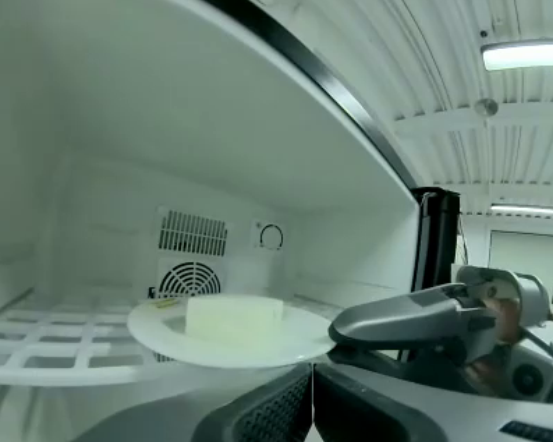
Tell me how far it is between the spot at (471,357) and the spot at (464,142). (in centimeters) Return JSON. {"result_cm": 429.3}
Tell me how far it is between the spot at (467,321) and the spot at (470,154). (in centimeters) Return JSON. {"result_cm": 458.4}
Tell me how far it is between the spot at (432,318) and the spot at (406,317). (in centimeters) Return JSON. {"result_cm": 1.5}
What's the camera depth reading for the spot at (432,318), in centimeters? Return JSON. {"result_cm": 7.6}
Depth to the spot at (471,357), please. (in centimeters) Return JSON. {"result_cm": 6.8}
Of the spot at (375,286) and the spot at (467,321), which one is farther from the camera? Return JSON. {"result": "spot at (375,286)"}
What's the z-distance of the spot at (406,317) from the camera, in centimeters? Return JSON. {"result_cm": 8.0}
